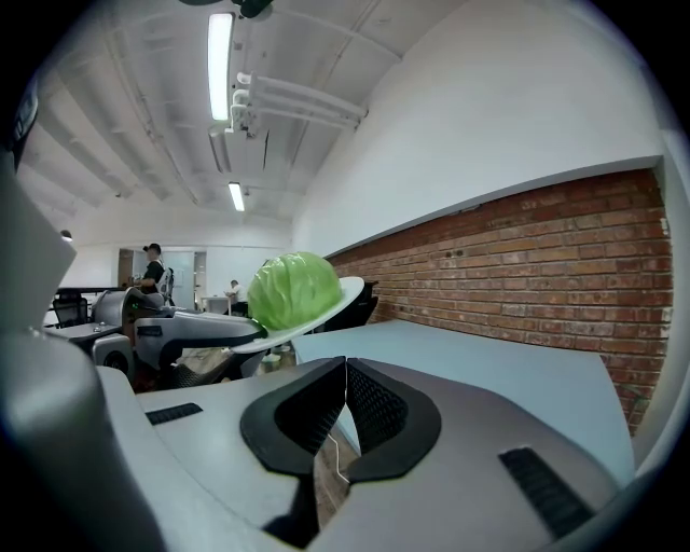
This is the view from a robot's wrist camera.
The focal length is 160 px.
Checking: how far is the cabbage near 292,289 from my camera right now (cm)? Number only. 12.7
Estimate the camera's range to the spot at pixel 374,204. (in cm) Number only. 123.0
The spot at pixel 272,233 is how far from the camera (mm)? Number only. 4311
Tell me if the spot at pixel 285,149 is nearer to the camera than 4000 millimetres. Yes.
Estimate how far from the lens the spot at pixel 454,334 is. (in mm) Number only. 737
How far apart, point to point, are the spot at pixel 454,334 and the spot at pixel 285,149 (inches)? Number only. 120.0
